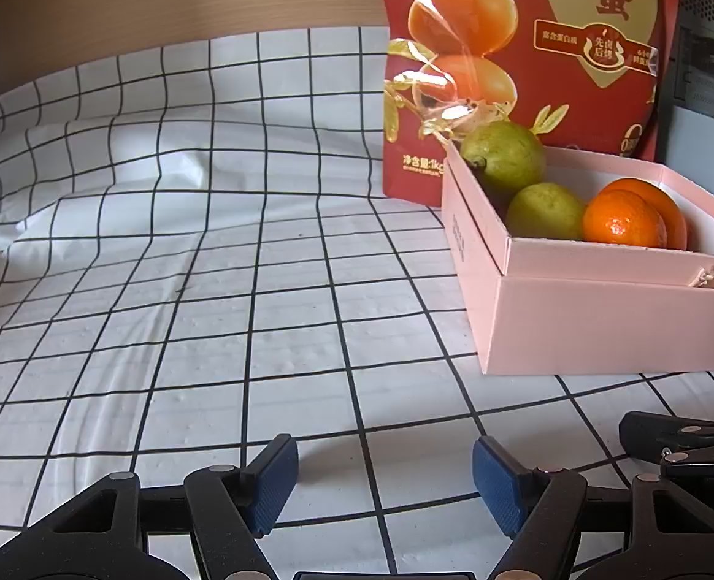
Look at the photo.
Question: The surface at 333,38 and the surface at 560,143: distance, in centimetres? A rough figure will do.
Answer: 23 centimeters

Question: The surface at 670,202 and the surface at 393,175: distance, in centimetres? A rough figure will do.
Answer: 24 centimeters

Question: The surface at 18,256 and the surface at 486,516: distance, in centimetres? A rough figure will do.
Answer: 41 centimeters

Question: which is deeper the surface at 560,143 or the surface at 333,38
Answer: the surface at 333,38

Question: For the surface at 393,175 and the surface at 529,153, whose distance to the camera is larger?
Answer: the surface at 393,175

